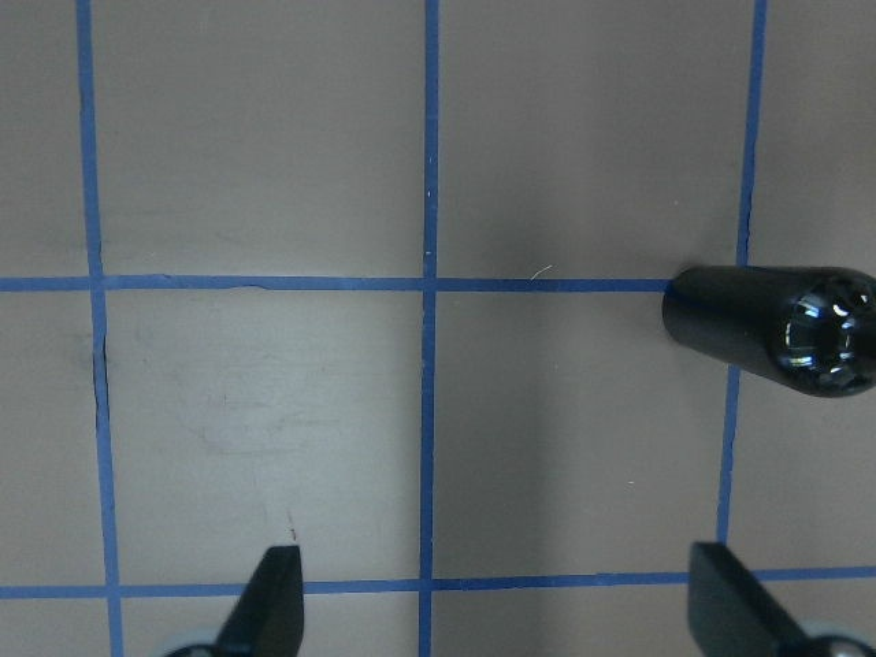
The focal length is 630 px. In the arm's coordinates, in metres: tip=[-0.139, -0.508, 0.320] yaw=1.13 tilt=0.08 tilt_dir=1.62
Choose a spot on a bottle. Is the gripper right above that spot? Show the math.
Bottle: pixel (795, 325)
Going straight down, the gripper lands at: (430, 375)
Error right in the picture ~ 0.185 m
Error up in the picture ~ 0.044 m
Picture right, in the arm's axes = (cos(yaw), sin(yaw)) = (cos(1.13), sin(1.13)) = (0.427, 0.904)
Picture up, in the arm's axes = (-sin(yaw), cos(yaw)) = (-0.904, 0.427)
Move = error right * picture right + error up * picture up = 0.185 * (0.427, 0.904) + 0.044 * (-0.904, 0.427) = (0.039, 0.186) m
Goal = tip + move = (-0.139, -0.508) + (0.039, 0.186) = (-0.100, -0.322) m
Distance to move = sqrt(0.039**2 + 0.186**2) = 0.190 m
Lined up (within 0.02 m)? 0.190 >= 0.02, so no
